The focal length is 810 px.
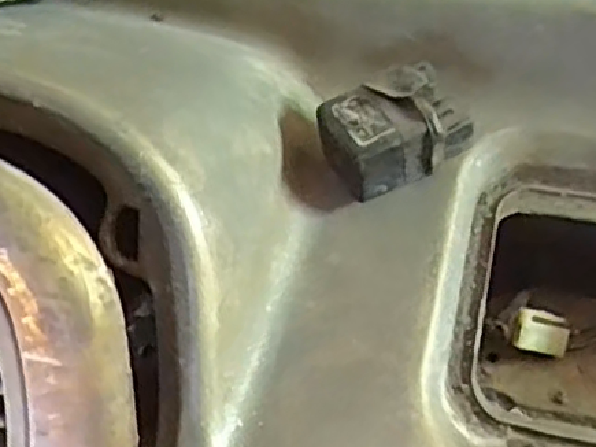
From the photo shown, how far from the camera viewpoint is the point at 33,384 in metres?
0.236

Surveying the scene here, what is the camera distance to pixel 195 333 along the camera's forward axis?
269 millimetres

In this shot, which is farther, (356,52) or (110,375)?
(356,52)

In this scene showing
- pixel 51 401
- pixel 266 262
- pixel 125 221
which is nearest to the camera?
pixel 51 401

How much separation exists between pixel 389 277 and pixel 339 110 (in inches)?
2.71

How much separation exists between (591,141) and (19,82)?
0.233 metres

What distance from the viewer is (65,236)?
230 mm

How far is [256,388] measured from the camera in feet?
0.952

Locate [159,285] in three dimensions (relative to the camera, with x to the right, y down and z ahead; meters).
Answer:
(-0.046, 0.021, 0.270)

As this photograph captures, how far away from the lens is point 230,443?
0.279 metres

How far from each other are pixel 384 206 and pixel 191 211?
0.099m

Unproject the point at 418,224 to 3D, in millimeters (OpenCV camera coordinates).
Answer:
(49, 0, 327)

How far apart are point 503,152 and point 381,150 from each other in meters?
0.069

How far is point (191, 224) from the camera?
26.3 centimetres

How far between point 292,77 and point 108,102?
11.9cm

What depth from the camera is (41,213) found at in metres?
0.229

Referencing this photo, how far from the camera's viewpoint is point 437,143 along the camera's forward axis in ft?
1.036

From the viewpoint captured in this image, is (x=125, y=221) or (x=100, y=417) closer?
(x=100, y=417)

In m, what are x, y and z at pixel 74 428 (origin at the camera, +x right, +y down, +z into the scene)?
(-0.065, 0.060, 0.238)

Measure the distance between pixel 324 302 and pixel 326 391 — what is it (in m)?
0.036

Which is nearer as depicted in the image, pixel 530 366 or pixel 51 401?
pixel 51 401

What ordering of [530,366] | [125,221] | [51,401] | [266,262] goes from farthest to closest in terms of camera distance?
[530,366]
[266,262]
[125,221]
[51,401]

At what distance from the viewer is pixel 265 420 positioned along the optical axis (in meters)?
0.285
